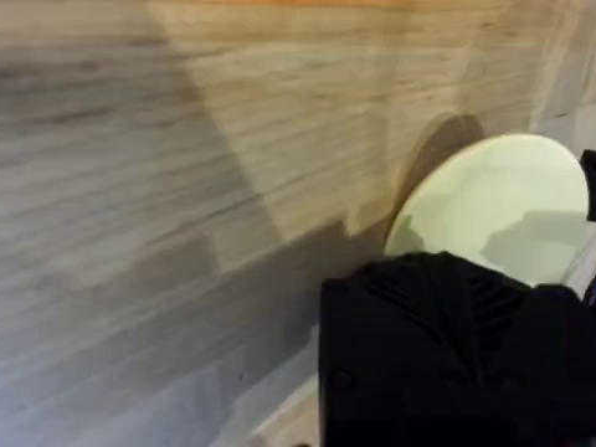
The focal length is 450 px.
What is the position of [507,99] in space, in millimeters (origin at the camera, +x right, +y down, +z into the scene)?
(115, -68, 246)

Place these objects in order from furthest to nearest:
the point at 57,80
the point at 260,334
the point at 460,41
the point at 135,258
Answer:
the point at 460,41, the point at 260,334, the point at 135,258, the point at 57,80

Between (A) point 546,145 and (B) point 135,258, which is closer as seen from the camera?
(B) point 135,258

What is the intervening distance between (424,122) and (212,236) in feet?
0.358

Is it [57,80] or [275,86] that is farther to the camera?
[275,86]

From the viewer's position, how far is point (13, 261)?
8.8cm

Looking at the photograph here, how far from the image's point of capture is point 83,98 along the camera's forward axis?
8.8 centimetres

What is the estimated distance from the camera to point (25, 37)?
78 mm

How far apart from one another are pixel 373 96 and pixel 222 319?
0.089m

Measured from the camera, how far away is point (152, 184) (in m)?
0.105

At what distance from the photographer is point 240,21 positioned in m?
0.108

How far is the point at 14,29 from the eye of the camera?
7.7cm

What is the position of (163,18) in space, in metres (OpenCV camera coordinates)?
(-0.028, -0.042, 0.094)

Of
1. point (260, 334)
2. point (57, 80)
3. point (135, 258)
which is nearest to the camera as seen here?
point (57, 80)

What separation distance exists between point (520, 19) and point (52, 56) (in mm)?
222

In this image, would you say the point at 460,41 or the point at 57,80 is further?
the point at 460,41

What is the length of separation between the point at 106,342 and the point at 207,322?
30 millimetres

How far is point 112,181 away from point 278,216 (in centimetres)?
5.4

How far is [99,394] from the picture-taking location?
113mm

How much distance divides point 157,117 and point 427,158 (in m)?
0.130

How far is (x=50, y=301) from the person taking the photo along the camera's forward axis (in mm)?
96

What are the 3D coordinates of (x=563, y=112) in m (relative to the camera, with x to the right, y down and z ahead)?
(0.198, -0.083, 0.334)

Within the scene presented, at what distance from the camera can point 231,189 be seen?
0.122 m
